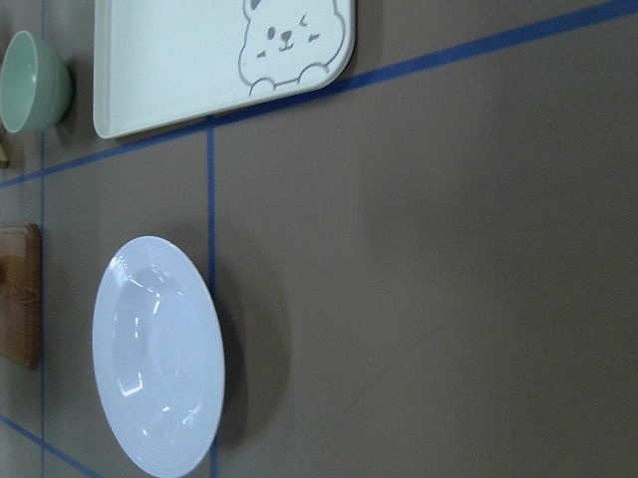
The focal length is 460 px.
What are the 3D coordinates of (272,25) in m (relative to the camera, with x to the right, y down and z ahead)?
(-0.039, -0.177, 0.384)

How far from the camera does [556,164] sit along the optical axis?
0.25m

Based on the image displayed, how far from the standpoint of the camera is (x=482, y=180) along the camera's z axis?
27.5 cm

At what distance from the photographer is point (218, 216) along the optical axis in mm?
426

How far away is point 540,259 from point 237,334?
0.26 m

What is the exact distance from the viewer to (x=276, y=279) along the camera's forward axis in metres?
0.38

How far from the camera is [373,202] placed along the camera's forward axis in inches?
12.75

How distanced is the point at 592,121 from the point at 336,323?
0.677 ft

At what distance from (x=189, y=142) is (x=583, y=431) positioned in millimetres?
395

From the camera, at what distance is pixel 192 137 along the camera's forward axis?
45.3cm

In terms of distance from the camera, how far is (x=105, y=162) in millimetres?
560

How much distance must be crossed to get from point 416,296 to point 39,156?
63.3cm

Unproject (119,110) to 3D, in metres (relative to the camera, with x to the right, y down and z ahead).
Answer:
(-0.233, -0.149, 0.535)

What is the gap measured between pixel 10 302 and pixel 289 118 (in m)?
0.60

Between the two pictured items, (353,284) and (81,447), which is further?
(81,447)

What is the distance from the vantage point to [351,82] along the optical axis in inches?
13.15

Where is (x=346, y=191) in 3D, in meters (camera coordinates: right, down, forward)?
(0.020, -0.034, 0.339)

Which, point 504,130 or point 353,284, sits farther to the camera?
point 353,284

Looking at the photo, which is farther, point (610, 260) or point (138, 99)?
point (138, 99)

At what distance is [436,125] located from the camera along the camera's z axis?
294mm

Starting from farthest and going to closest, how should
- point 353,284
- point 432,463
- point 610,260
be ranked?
point 353,284 > point 432,463 > point 610,260

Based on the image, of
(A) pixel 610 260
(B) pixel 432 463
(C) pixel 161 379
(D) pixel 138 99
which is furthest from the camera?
(D) pixel 138 99

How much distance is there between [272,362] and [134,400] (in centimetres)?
18.7
